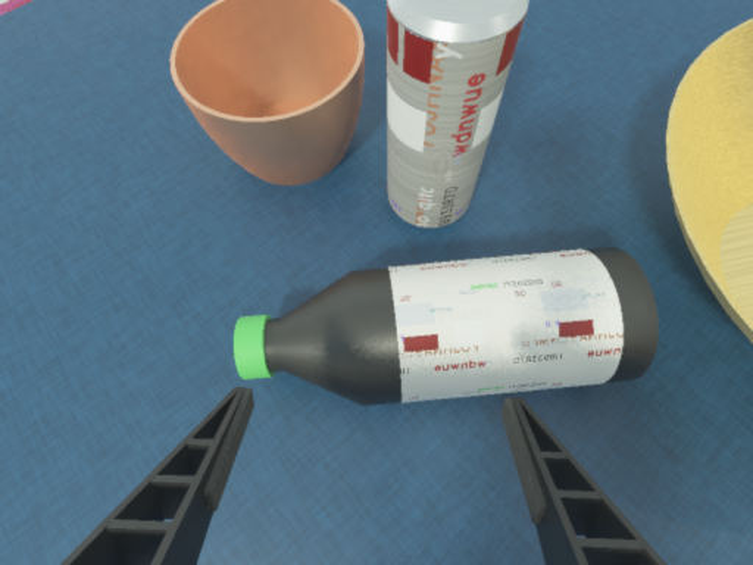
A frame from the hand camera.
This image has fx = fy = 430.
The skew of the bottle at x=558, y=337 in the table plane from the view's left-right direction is 5°.
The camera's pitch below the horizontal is 66°.
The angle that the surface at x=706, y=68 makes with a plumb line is 33°.
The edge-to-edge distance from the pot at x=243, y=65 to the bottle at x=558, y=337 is 7.8 cm.
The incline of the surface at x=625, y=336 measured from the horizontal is 35°.
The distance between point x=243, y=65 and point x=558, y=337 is 25.8 cm.
